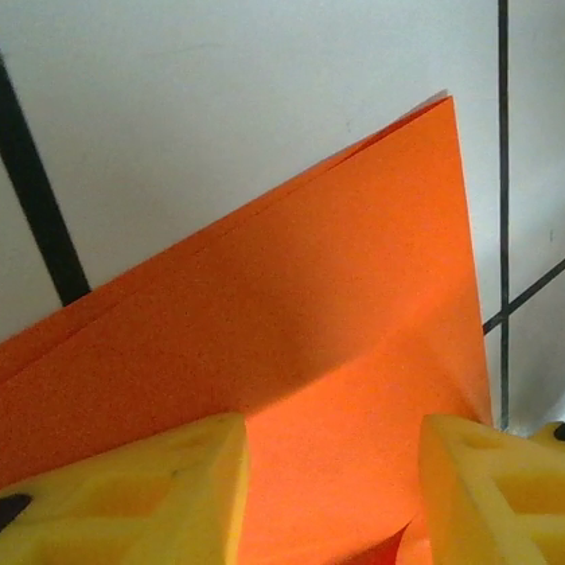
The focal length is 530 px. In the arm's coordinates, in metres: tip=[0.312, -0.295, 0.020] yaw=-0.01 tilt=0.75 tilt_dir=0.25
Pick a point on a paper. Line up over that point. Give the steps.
Paper: at (297, 310)
Going straight down, the gripper lands at: (296, 416)
Gap right in the picture ≈ 0.001 m
Gap up in the picture ≈ 0.022 m
Picture right, in the arm's axes = (cos(yaw), sin(yaw)) = (cos(-0.01), sin(-0.01)) = (1.000, -0.010)
Picture up, in the arm's axes = (-sin(yaw), cos(yaw)) = (0.010, 1.000)
Move = gap right * picture right + gap up * picture up = 0.001 * (1.000, -0.010) + 0.022 * (0.010, 1.000) = (0.001, 0.022) m
Target = tip + move = (0.312, -0.295) + (0.001, 0.022) = (0.313, -0.273) m
Length of the move = sqrt(0.001^2 + 0.022^2) = 0.022 m
Lined up to begin with (within 0.02 m)? 0.022 >= 0.02, so no
